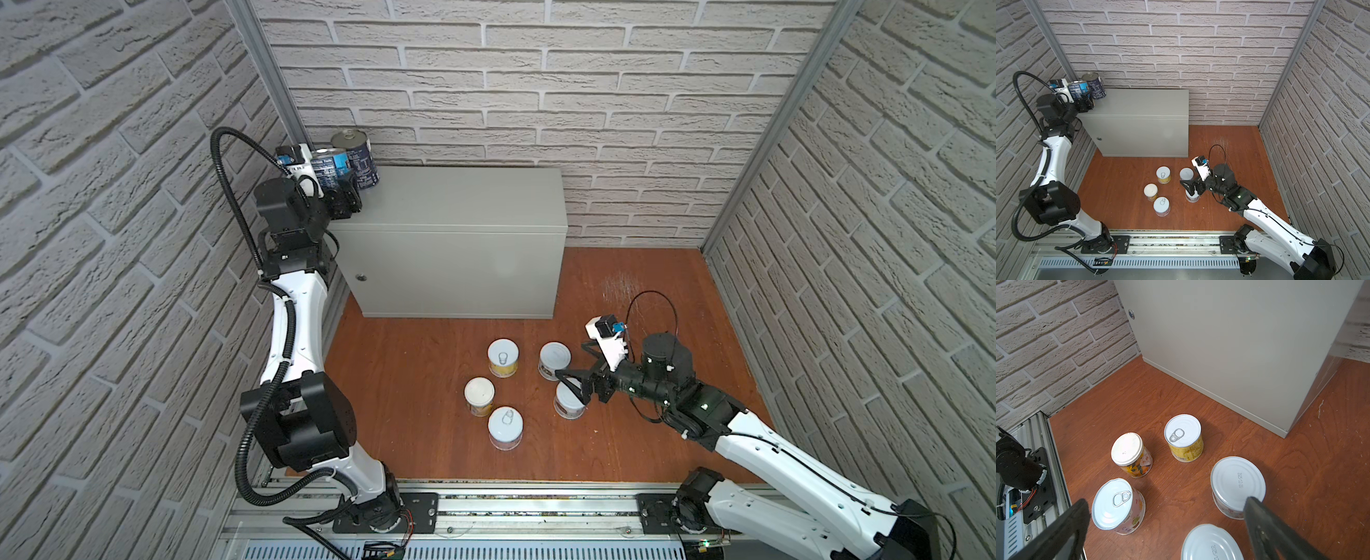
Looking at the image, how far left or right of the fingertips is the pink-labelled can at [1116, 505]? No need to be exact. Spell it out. Left three inches
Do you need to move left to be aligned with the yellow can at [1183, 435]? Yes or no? No
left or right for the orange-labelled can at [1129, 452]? Left
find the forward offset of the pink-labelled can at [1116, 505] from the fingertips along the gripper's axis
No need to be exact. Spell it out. Four inches
